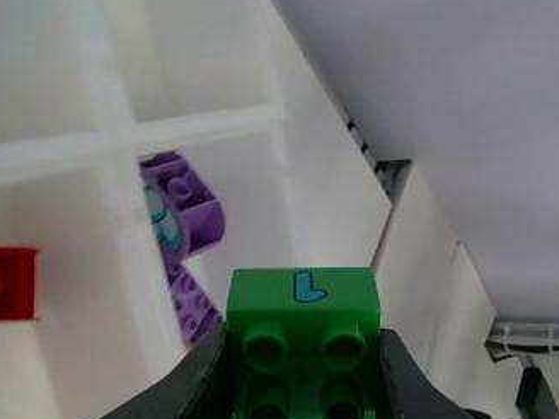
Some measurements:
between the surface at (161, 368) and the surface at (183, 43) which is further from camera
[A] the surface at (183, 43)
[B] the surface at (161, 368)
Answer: A
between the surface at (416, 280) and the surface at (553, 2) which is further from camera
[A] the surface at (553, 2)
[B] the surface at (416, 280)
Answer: B
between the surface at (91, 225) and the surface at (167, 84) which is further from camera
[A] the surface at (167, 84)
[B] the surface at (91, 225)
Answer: A
